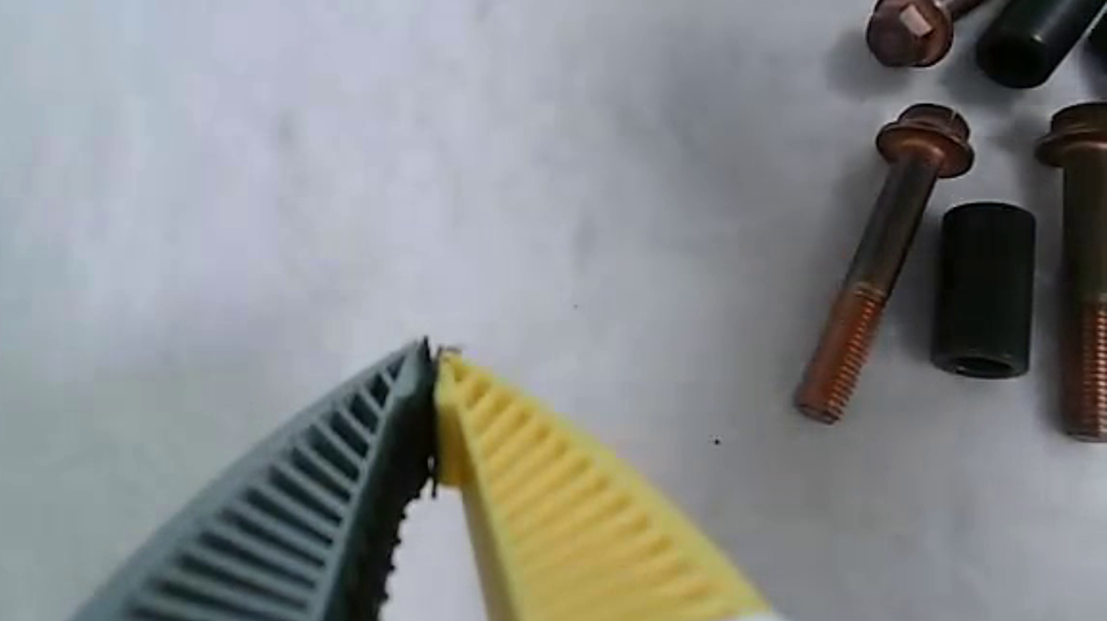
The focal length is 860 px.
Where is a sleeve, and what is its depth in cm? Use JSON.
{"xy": [985, 286], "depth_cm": 17.9}
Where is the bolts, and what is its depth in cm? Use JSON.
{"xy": [885, 259], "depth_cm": 18.5}
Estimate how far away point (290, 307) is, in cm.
19.1
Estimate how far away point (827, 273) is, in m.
0.194
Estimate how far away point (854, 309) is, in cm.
18.3
